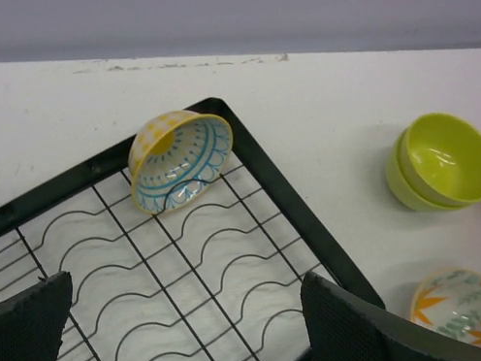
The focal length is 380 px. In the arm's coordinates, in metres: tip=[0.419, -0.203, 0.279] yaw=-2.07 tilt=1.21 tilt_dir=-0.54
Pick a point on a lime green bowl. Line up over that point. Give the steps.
Lime green bowl: pixel (447, 160)
Going straight down, the gripper lands at: (166, 348)
Error right in the image: about 0.331 m
Error up in the image: about 0.214 m
Image right, in the arm's axes = (cos(yaw), sin(yaw)) = (cos(-2.07), sin(-2.07)) = (-0.479, -0.878)
Image up, in the arm's axes = (-sin(yaw), cos(yaw)) = (0.878, -0.479)
Move = error right * image right + error up * image up = 0.331 * (-0.479, -0.878) + 0.214 * (0.878, -0.479) = (0.029, -0.393) m
Goal = tip + move = (0.419, -0.203) + (0.029, -0.393) = (0.448, -0.596) m
Length of the move = sqrt(0.029^2 + (-0.393)^2) = 0.394 m
Lined up to begin with (within 0.02 m)? 0.394 >= 0.02, so no
